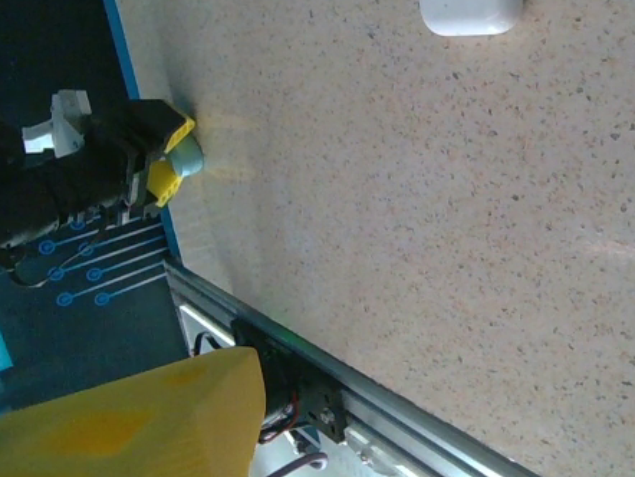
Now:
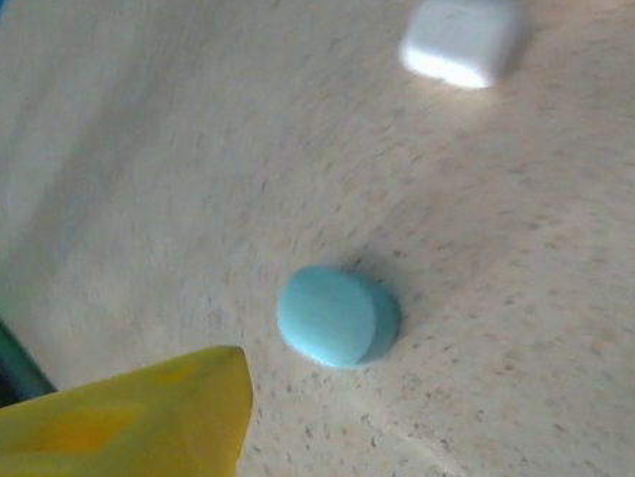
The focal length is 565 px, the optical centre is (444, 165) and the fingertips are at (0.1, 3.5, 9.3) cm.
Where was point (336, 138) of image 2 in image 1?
[420, 118]
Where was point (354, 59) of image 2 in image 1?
[395, 41]
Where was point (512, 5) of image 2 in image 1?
out of view
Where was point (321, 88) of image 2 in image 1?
[385, 79]
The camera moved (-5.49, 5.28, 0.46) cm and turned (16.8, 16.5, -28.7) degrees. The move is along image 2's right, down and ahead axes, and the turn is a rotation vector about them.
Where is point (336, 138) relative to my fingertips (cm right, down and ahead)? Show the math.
In image 1: (420, 118)
Lens distortion: small
Corrected for the turn = (420, 118) rotated by (-16.8, -16.5, 28.7) degrees = (240, 233)
Shift in x = 240 - 336 = -96 px
Pixels from centre = 240 - 444 = -204 px
Depth = (focal length * move right - pixels from centre * move ahead) / shift = (565 * (-5.49) - (-204) * 0.46) / (-96) = (-3101.85 - (-93.84)) / (-96) = -3008.01 / (-96) = 31.3 cm
Right of the camera = (x - centre x) * depth / focal length = (336 - 444) * 31.3 / 565 = -6.0 cm
Down from the camera = (y - centre y) * depth / focal length = (138 - 165) * 31.3 / 565 = -1.5 cm
Offset = (right, down, depth) - fingertips = (-6.0, -1.5, 31.3) - (0.1, 3.5, 9.3) = (-6.1, -5.0, 22.0) cm
Would the fingertips close on that exact spot? no
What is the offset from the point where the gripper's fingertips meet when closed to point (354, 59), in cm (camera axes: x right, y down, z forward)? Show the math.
In image 1: (395, 41)
Lens distortion: small
Corrected for the turn = (395, 41) rotated by (-16.8, -16.5, 28.7) degrees = (260, 151)
Shift in x = 260 - 354 = -94 px
Pixels from centre = 260 - 444 = -184 px
Depth = (focal length * move right - pixels from centre * move ahead) / shift = (565 * (-5.49) - (-184) * 0.46) / (-94) = (-3101.85 - (-84.64)) / (-94) = -3017.21 / (-94) = 32.1 cm
Right of the camera = (x - centre x) * depth / focal length = (354 - 444) * 32.1 / 565 = -5.1 cm
Down from the camera = (y - centre y) * depth / focal length = (59 - 165) * 32.1 / 565 = -6.0 cm
Offset = (right, down, depth) - fingertips = (-5.1, -6.0, 32.1) - (0.1, 3.5, 9.3) = (-5.2, -9.5, 22.8) cm
Would the fingertips close on that exact spot? no
